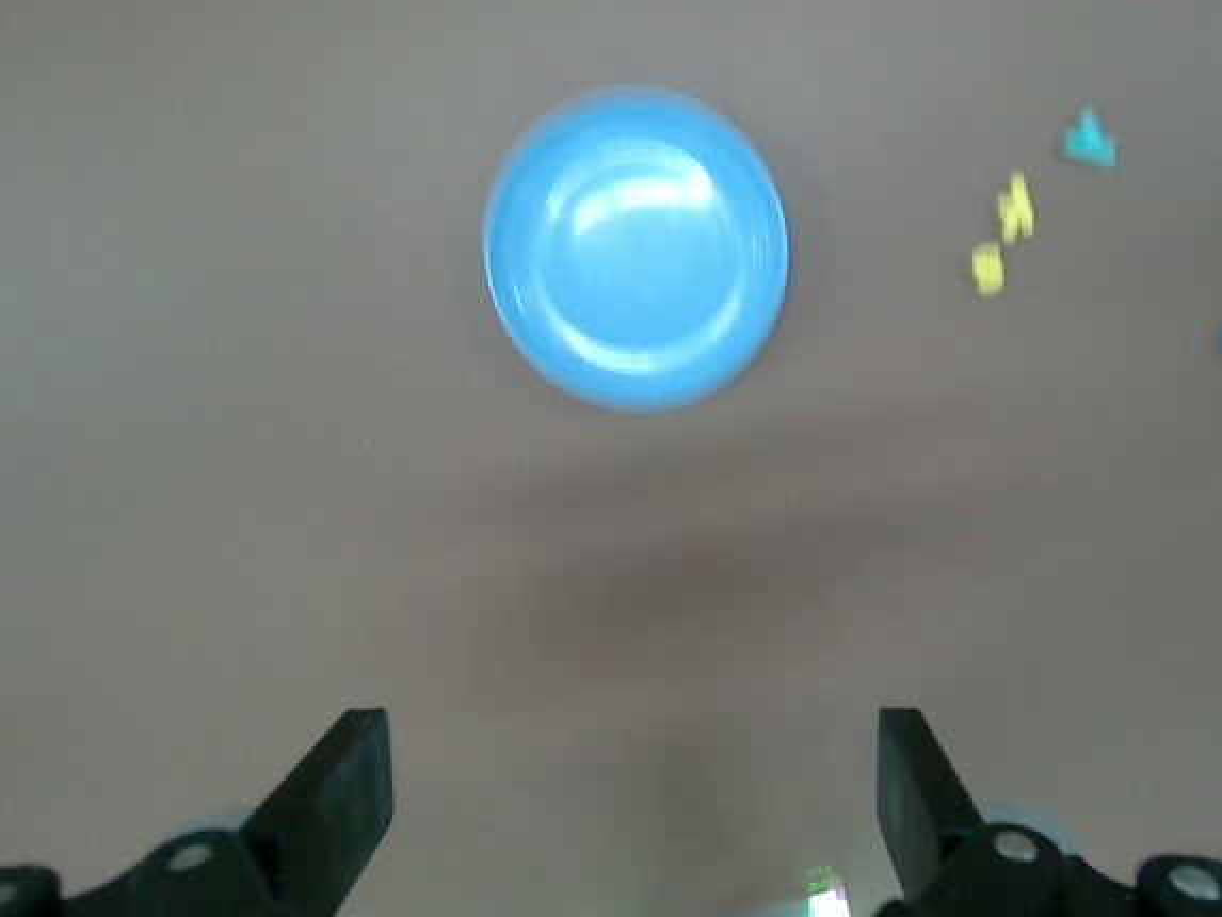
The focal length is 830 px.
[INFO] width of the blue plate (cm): 20
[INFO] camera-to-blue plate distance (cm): 55
